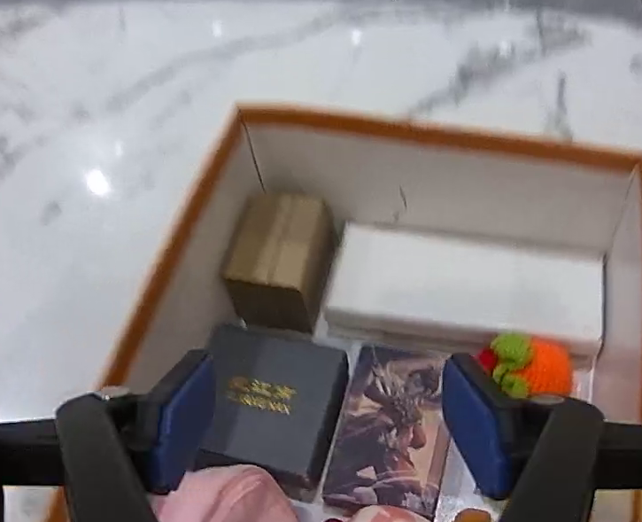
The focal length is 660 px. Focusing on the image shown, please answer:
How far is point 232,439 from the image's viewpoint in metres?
0.320

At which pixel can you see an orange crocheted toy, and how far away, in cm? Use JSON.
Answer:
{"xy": [529, 362], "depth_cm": 31.5}

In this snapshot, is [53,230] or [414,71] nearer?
[53,230]

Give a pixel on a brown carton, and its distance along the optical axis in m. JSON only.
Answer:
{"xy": [279, 259], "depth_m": 0.349}

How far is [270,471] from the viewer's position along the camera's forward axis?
0.315 m

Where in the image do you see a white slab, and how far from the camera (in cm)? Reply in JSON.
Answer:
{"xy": [467, 290], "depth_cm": 35.7}

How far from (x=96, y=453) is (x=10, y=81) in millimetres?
606

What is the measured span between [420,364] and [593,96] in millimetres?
276

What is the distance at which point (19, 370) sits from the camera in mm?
399

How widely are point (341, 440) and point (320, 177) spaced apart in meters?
0.144

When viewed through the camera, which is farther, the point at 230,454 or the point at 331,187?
the point at 331,187

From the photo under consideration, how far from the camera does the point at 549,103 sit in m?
0.477

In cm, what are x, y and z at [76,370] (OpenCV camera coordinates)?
(-15.3, 7.0, 39.5)

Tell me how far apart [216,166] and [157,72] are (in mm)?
274

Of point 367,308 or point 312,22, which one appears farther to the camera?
point 312,22

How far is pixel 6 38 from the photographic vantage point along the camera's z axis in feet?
2.078

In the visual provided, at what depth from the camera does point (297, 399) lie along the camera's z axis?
0.329 m

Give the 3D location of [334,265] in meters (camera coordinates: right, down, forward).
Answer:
(0.008, 0.003, 0.390)

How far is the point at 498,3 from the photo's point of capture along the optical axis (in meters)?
1.213

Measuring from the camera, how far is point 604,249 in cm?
35.3

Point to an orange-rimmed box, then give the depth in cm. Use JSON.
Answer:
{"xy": [166, 285], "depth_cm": 29.8}

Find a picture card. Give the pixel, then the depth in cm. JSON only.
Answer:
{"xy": [403, 432], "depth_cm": 32.3}
